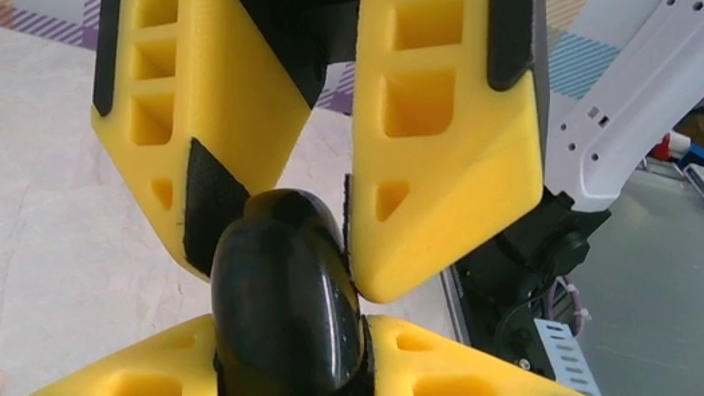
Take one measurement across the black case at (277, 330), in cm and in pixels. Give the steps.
Actual span ≈ 2.1 cm
Edge pixels: (216, 333), (367, 327)
Span in the image = √((367 − 216)² + (333 − 327)²) = 151 px
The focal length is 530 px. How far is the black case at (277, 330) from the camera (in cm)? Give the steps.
Distance = focal length × actual span / span in the image = 530 × 2.1 / 151 = 7.4 cm
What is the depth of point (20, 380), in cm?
33.3
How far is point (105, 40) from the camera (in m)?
0.107
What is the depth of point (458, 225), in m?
0.079
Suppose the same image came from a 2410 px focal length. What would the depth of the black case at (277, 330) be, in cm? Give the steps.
Distance = focal length × actual span / span in the image = 2410 × 2.1 / 151 = 33.5 cm
